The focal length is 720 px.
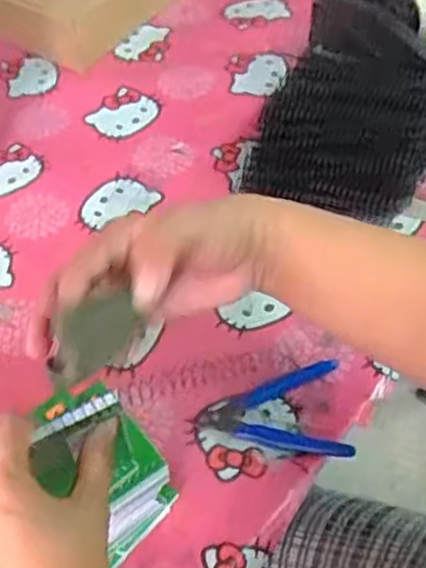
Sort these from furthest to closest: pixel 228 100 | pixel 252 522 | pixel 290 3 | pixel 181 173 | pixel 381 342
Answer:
pixel 290 3 → pixel 228 100 → pixel 181 173 → pixel 252 522 → pixel 381 342

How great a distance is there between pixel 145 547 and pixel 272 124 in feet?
1.418

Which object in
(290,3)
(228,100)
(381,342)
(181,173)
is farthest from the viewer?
(290,3)

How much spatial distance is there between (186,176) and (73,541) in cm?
48.0

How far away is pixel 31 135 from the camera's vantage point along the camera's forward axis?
0.799 metres

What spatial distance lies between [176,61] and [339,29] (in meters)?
0.201

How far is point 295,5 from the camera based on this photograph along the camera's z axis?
0.923m

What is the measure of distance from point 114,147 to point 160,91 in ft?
0.345

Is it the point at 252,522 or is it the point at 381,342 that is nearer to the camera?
the point at 381,342

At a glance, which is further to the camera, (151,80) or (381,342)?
(151,80)

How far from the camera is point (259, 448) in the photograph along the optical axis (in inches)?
22.20

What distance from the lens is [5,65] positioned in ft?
2.915

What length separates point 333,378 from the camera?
23.74 inches

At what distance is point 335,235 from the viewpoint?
430 millimetres

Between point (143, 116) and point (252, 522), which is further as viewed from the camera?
point (143, 116)

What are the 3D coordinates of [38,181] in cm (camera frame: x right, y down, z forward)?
(-18.5, -10.8, 75.9)

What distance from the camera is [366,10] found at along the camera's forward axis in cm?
77.1

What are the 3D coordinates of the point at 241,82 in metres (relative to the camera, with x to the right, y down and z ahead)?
(0.033, -0.233, 0.847)

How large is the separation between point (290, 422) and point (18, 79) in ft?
1.794

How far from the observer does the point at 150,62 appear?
2.880 ft

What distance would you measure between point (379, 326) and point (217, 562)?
0.697 feet

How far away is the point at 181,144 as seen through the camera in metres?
0.788

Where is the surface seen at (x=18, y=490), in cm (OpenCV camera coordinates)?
(-9.3, 9.9, 34.0)
